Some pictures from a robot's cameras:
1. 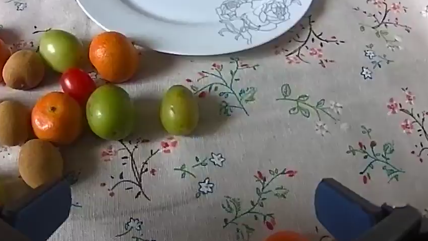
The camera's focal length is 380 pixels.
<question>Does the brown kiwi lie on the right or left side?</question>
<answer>left</answer>
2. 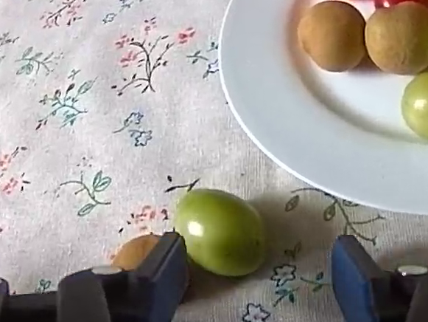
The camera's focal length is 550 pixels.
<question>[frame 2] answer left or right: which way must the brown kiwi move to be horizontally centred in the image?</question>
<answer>left</answer>
